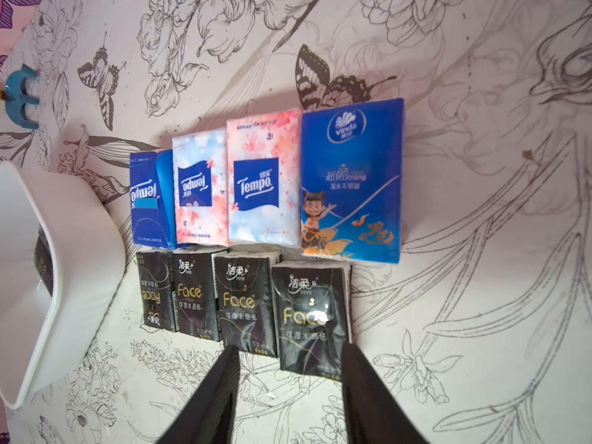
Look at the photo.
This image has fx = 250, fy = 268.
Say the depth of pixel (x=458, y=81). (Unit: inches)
5.0 inches
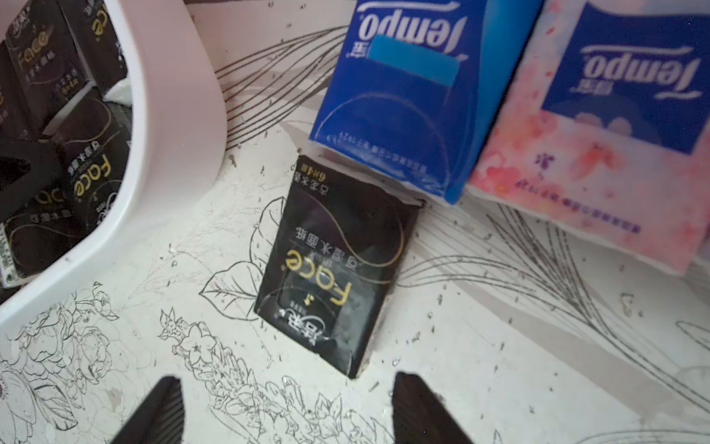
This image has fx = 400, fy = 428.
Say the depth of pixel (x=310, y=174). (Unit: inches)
5.7 inches
